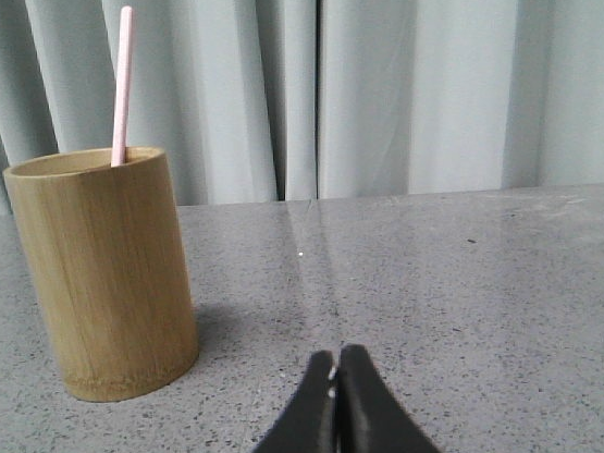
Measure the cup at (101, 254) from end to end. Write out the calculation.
Physical size ≈ 14.8 cm
Opposite edges: (82, 151), (129, 397)
Size in the image = sqrt((129 - 82)^2 + (397 - 151)^2) = 250 px
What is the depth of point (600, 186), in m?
0.66
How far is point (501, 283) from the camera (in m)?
0.41
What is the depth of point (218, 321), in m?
0.38
